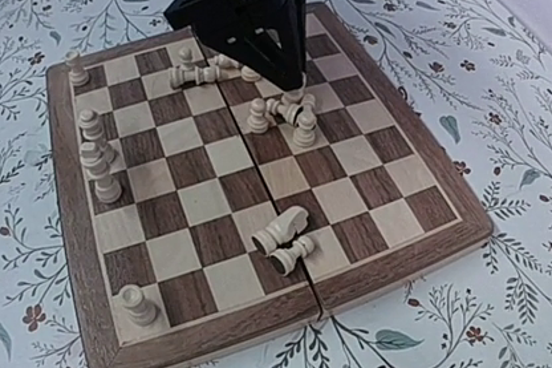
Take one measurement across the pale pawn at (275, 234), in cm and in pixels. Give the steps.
Physical size ≈ 4.0 cm
Edges: (257, 248), (307, 211)
Size in pixels = √((307 - 257)² + (248 - 211)²) = 62 px
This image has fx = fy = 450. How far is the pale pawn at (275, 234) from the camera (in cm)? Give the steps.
Depth = focal length × physical size / size in pixels = 450 × 4.0 / 62 = 29.0 cm
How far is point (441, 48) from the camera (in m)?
0.44
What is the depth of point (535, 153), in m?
0.36
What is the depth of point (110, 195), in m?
0.30
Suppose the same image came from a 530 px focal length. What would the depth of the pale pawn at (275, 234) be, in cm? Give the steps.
Depth = focal length × physical size / size in pixels = 530 × 4.0 / 62 = 34.2 cm
